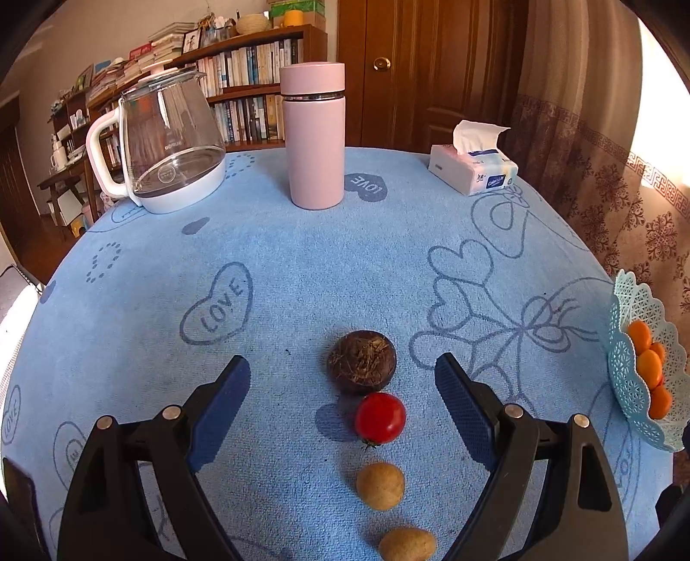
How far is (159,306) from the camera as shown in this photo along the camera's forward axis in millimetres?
187

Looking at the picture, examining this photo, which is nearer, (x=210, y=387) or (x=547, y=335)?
(x=210, y=387)

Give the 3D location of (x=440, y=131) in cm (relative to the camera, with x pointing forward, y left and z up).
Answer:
(100.4, -45.1, 69.8)

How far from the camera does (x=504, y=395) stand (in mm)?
147

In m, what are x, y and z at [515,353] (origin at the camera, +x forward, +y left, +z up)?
(0.168, -0.133, -0.053)

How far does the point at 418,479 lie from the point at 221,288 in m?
0.198

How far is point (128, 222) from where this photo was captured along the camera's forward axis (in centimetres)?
26.5

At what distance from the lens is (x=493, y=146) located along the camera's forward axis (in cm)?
33.3

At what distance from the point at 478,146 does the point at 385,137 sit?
2.956ft

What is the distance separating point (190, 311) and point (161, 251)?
9.8 cm

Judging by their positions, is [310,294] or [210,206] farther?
[210,206]

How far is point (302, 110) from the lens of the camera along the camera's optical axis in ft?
0.673

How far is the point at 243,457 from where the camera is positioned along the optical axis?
12.1cm

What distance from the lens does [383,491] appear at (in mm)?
97

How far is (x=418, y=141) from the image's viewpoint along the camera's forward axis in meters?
1.063

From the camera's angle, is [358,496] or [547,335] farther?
[547,335]

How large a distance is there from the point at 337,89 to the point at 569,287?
0.317 meters
